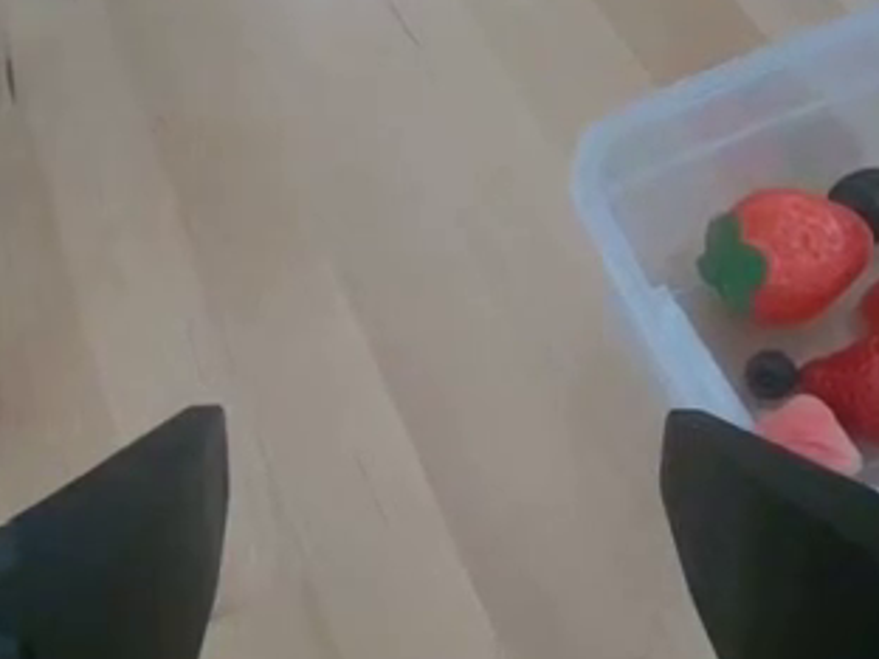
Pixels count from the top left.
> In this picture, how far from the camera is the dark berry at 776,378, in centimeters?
About 29.2 centimeters
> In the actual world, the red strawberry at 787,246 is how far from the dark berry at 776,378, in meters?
About 0.045 meters
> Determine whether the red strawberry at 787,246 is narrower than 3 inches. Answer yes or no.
Yes
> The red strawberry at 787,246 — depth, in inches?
About 10.9 inches
